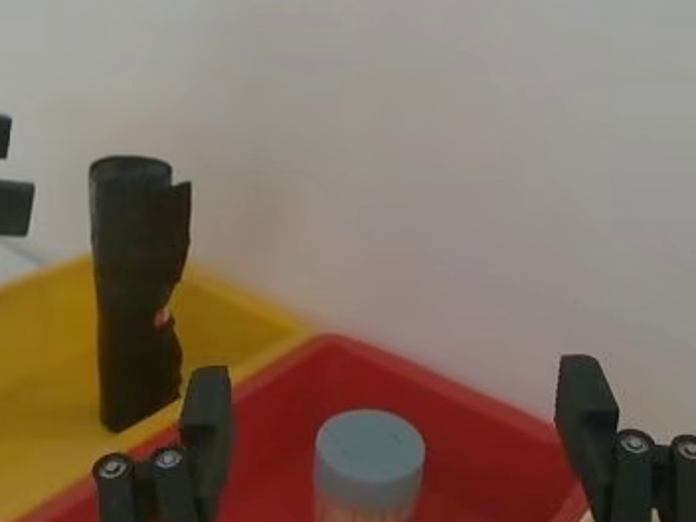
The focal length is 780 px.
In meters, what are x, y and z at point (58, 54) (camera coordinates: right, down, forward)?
(-0.219, -0.157, 0.583)

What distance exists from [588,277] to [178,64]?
29.7 cm

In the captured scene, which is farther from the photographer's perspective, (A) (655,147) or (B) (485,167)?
(B) (485,167)

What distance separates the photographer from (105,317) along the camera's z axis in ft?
1.464

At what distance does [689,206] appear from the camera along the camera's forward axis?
0.354m

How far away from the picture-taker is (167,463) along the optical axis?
0.148m

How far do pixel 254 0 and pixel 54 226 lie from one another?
29.5cm

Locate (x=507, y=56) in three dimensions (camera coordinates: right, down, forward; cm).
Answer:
(7.9, -10.2, 38.1)

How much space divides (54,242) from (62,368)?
0.161m

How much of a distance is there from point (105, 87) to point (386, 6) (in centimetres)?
24.8

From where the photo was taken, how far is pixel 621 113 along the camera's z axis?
0.358m

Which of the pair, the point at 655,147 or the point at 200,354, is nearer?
the point at 655,147

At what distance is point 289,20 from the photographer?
45.1 centimetres

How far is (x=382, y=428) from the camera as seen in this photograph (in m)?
0.373

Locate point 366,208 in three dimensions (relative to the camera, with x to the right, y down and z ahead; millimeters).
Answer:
(11, -31, 460)

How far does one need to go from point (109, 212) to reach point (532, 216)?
22.1cm

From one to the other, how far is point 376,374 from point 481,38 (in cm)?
19.5

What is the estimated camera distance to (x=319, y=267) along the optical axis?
0.495 meters

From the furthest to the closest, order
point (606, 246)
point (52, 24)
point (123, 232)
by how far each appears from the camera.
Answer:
point (52, 24)
point (123, 232)
point (606, 246)

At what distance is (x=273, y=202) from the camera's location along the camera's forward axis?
500mm

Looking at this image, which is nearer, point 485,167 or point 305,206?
point 485,167

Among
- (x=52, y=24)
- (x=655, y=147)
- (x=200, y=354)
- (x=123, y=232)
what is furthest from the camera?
(x=52, y=24)

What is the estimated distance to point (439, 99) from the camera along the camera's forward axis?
1.347ft
